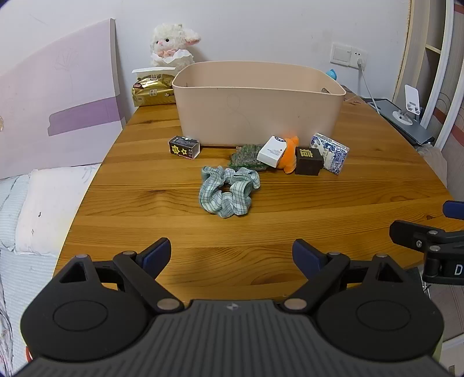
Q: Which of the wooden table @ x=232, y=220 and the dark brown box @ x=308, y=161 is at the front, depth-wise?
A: The wooden table is the nearer one.
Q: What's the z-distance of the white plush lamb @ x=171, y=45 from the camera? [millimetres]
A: About 504 millimetres.
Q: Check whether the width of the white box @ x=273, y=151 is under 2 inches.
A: yep
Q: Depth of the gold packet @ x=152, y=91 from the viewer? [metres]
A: The gold packet @ x=152, y=91 sits about 0.495 metres away.
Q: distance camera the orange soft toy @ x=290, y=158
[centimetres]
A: I'd estimate 31.1 centimetres.
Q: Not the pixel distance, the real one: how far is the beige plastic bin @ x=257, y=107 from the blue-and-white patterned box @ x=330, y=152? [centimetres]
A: That's roughly 13.2 centimetres.
